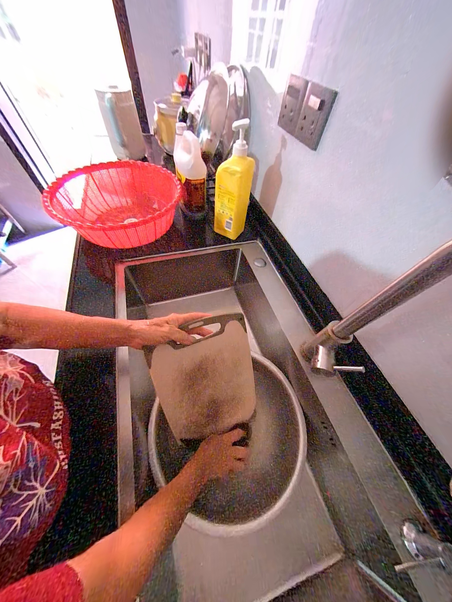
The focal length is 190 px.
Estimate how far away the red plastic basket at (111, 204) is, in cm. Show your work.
Endpoints: (43, 207), (181, 195)
Real size ~ 42.7 cm
Size in pixels = sqrt((181 - 43)**2 + (207 - 195)**2) = 139 px
Depth = focal length * real size / size in pixels = 190 * 42.7 / 139 = 58.4 cm
